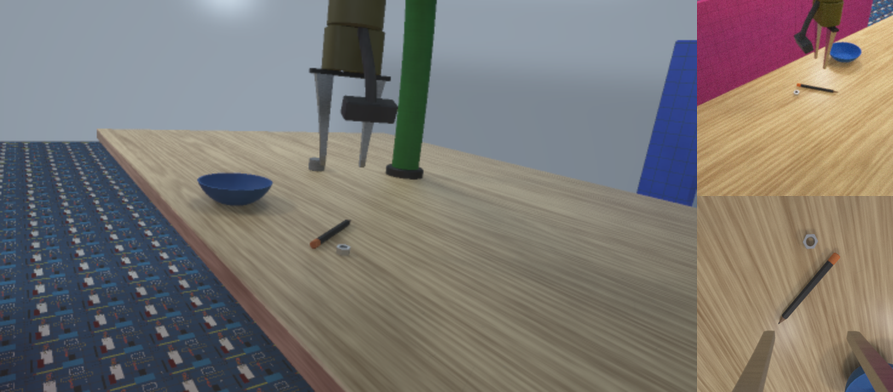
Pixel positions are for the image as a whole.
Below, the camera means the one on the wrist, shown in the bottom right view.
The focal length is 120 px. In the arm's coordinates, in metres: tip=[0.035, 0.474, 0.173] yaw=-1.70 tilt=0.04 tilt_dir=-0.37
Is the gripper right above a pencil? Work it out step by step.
Pencil: at (810, 286)
Going straight down, the gripper lands at: (802, 293)
Gap right in the image ≈ 0.011 m
Gap up in the image ≈ 0.010 m
Image right, in the arm's axes = (cos(yaw), sin(yaw)) = (cos(-1.70), sin(-1.70)) = (-0.129, -0.992)
Image up, in the arm's axes = (-sin(yaw), cos(yaw)) = (0.992, -0.129)
Move = gap right × image right + gap up × image up = 0.011 × (-0.129, -0.992) + 0.010 × (0.992, -0.129) = (0.009, -0.012) m
Target = tip + move = (0.035, 0.474) + (0.009, -0.012) = (0.044, 0.462) m
Distance to move = √(0.009² + (-0.012)²) = 0.015 m
Lined up (within 0.02 m)? 0.015 < 0.02, so yes
